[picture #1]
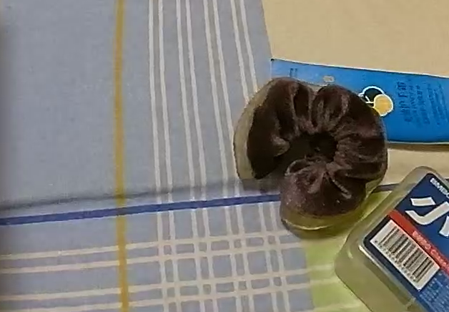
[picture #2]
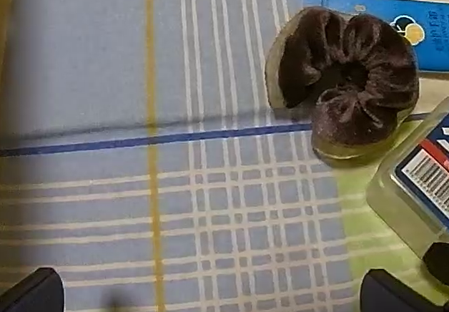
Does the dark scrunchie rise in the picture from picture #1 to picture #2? Yes
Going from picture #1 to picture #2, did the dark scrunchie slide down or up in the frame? Up
